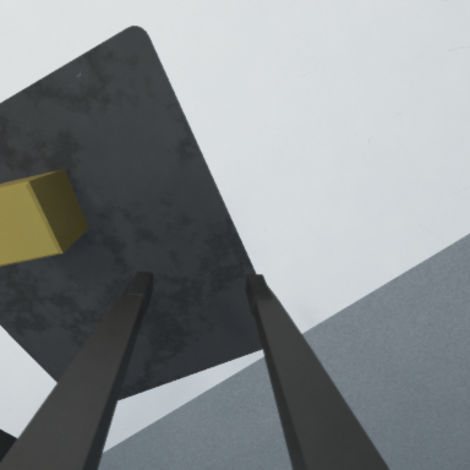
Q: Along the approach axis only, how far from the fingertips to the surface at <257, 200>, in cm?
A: About 6 cm along the axis.
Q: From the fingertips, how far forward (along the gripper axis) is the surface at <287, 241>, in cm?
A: Looks like 6 cm.
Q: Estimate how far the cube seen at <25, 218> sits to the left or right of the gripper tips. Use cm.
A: For the cube seen at <25, 218>: 9 cm to the left.
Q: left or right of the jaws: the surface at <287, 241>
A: Confirmed: right.
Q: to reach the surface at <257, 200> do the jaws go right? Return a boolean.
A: true
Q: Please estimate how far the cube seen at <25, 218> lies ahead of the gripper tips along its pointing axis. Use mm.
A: 17 mm from the fingertips.
